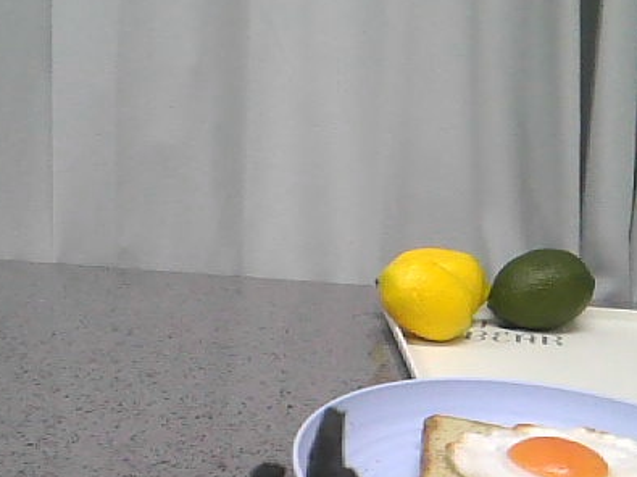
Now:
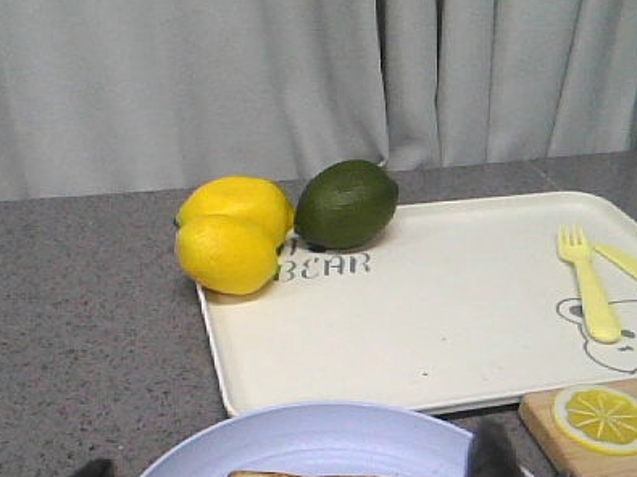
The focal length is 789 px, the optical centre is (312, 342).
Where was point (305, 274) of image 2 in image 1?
[496, 339]
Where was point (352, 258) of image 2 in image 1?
[543, 336]
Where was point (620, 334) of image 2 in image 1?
out of view
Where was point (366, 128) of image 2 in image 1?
hidden
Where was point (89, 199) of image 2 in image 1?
[293, 282]
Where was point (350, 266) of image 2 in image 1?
[542, 340]
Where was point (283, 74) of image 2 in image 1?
[484, 194]
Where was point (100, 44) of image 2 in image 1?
[331, 147]
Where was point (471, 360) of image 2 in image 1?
out of view
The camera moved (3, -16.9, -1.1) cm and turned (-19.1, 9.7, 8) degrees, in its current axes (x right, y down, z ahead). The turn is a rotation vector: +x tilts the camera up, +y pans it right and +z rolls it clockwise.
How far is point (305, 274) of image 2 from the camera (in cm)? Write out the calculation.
In image 1: (496, 339)
Lens distortion: small
With the camera's turn undone = (496, 339) rotated by (19.1, -9.7, -8) degrees = (344, 51)
Parallax in y = 51 - 274 = -223 px
Pixels from centre = 51 - 342 = -291 px
Depth = (focal length * move down - pixels from centre * move ahead) / parallax = (789 * (-16.9) - (-291) * (-1.1)) / (-223) = (-13334.1 - 320.1) / (-223) = -13654.2 / (-223) = 61.2 cm
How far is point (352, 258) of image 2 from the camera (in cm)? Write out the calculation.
In image 1: (543, 336)
Lens distortion: small
With the camera's turn undone = (543, 336) rotated by (19.1, -9.7, -8) degrees = (391, 43)
Parallax in y = 43 - 258 = -215 px
Pixels from centre = 43 - 342 = -299 px
Depth = (focal length * move down - pixels from centre * move ahead) / parallax = (789 * (-16.9) - (-299) * (-1.1)) / (-215) = (-13334.1 - 328.9) / (-215) = -13663 / (-215) = 63.5 cm
